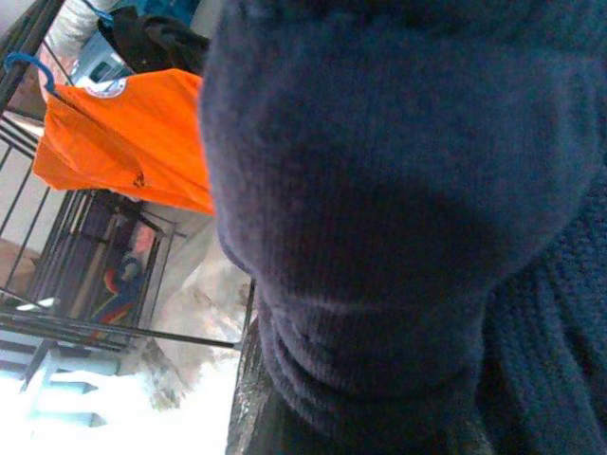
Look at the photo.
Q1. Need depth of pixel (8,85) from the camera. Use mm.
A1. It's about 537 millimeters away.

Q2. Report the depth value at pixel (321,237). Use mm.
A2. About 61 millimeters.

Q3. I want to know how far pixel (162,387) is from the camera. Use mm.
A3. 1288 millimeters or so.

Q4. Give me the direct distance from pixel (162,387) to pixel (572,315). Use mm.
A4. I get 1436 millimeters.

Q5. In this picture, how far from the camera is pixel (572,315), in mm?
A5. 62 millimeters, roughly.

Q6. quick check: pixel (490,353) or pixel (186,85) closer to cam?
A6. Pixel (490,353).

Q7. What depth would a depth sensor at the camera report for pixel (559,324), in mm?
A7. Depth: 62 millimeters.

